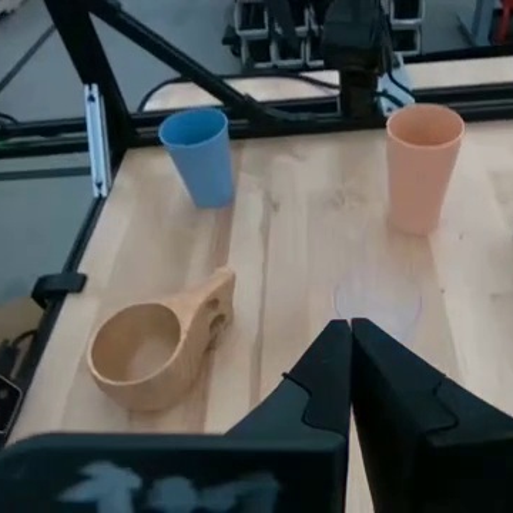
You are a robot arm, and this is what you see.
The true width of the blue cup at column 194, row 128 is 66 mm.
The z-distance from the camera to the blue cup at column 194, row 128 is 565 mm.
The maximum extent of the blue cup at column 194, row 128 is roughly 120 mm.
